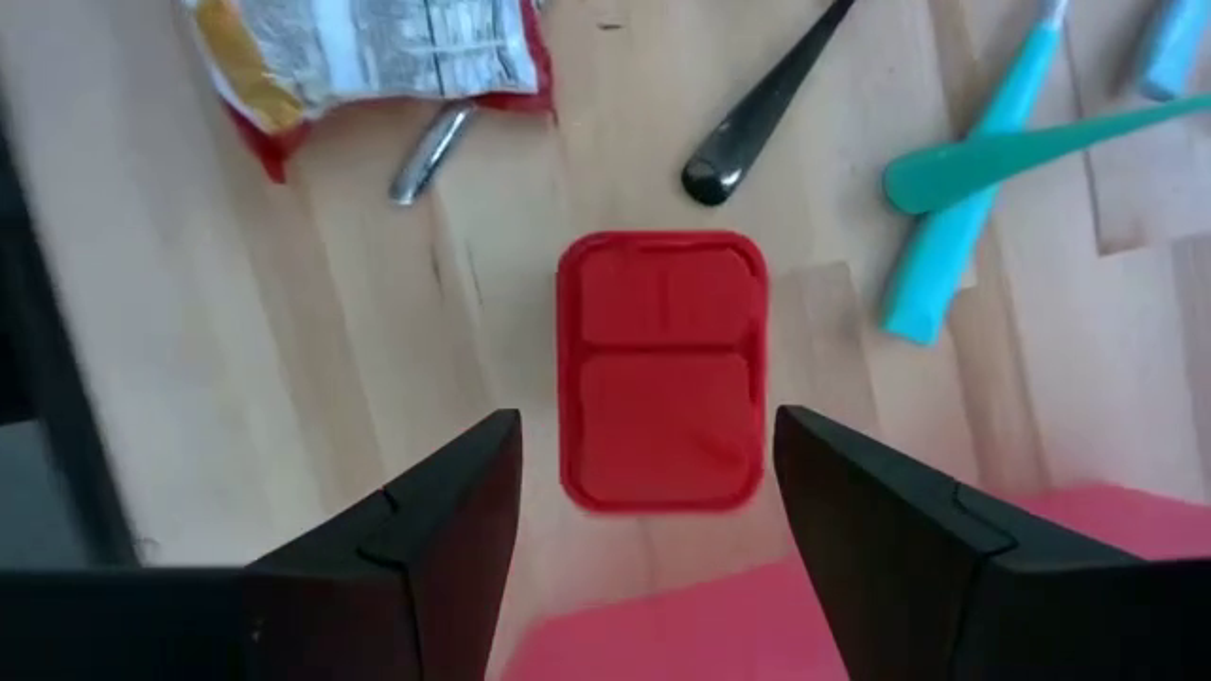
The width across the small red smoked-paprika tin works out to 45 millimetres.
